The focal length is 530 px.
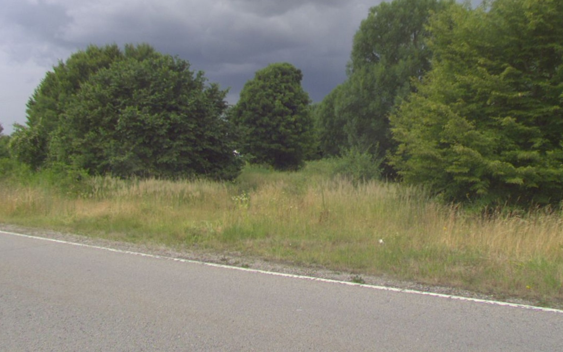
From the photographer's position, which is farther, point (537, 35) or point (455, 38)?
point (455, 38)

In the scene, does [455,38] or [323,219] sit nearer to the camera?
[323,219]

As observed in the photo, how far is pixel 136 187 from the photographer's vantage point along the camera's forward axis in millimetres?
19355

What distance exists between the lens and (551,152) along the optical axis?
12732 millimetres

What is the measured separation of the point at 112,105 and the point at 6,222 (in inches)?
385

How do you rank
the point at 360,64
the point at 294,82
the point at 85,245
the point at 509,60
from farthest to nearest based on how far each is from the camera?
the point at 294,82, the point at 360,64, the point at 509,60, the point at 85,245

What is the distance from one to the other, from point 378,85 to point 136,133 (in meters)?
10.8

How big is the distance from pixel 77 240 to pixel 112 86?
45.6ft

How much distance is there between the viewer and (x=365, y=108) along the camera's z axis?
24.0 metres

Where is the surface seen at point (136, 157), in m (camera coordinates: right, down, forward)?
(-6.34, -0.81, 22.92)

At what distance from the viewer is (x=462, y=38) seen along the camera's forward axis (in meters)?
13.1

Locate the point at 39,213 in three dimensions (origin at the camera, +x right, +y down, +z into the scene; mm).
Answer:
(-7541, 1122, 16438)

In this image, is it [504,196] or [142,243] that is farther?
[504,196]

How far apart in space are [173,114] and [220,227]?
1270 cm

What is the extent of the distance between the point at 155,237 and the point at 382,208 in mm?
5501

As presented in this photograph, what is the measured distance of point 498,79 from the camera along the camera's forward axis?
11493 mm

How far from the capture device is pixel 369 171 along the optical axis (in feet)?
63.1

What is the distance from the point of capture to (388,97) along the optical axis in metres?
22.8

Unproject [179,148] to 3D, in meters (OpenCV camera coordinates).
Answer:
(-4.45, -1.17, 22.83)

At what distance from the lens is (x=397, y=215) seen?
12.4m

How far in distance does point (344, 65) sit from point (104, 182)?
12443 mm

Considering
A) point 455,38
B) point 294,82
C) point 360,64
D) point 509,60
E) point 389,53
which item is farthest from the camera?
point 294,82

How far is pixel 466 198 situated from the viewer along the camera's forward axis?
1320 cm
